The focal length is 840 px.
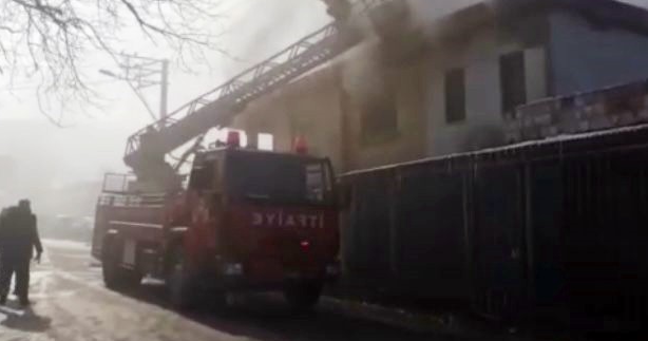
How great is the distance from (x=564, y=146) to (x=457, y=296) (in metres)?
2.90

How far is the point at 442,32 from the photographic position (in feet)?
55.4

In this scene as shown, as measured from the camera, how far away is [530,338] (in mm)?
10051

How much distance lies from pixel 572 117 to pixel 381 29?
5.16 m

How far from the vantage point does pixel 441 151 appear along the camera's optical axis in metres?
18.0

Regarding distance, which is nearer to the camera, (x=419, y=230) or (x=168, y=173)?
(x=419, y=230)

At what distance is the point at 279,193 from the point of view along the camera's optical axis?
11913mm

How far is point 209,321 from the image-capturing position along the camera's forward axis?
37.6ft

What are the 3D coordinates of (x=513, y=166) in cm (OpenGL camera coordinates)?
(235, 5, -1039)

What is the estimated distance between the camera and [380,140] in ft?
66.5

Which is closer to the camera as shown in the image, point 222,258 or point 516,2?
point 222,258

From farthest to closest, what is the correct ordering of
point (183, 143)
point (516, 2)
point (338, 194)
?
point (183, 143)
point (516, 2)
point (338, 194)

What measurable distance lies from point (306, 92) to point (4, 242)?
430 inches

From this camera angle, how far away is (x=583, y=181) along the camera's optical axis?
933 centimetres

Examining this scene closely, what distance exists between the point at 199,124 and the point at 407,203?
323 inches

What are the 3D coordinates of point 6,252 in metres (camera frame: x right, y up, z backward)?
(-4.90, -1.27, -13.04)

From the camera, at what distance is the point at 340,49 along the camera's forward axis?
17.7 meters

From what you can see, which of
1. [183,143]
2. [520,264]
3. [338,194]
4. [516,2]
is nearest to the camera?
[520,264]

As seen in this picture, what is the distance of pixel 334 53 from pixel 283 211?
6.91m

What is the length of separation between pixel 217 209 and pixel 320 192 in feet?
5.13

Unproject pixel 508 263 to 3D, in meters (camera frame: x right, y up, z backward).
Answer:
(2.30, -1.16, -10.47)

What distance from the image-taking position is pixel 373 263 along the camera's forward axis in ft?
45.3
